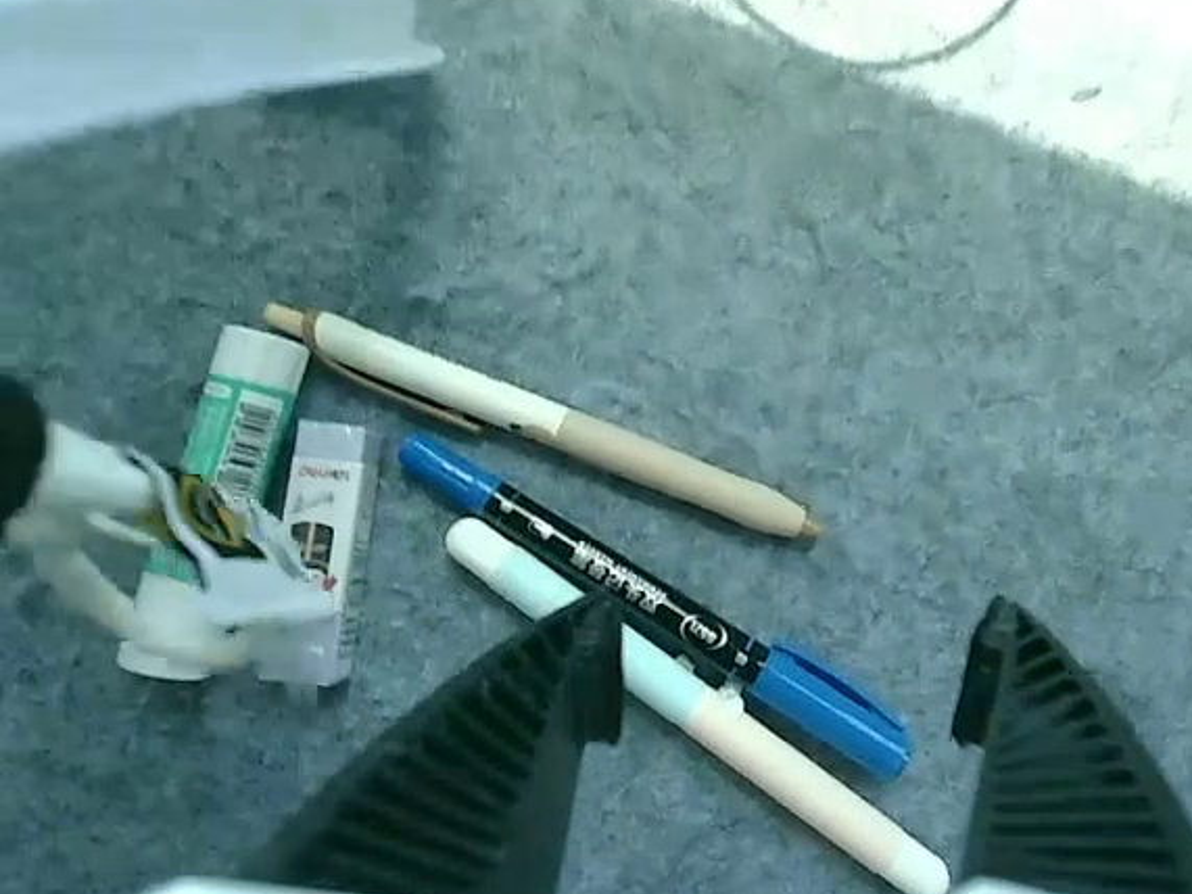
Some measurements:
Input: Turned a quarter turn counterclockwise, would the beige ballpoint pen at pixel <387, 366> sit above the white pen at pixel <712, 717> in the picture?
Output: no
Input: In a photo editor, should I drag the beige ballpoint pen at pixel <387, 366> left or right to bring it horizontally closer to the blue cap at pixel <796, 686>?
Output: right
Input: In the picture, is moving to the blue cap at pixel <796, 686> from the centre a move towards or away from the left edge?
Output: away from
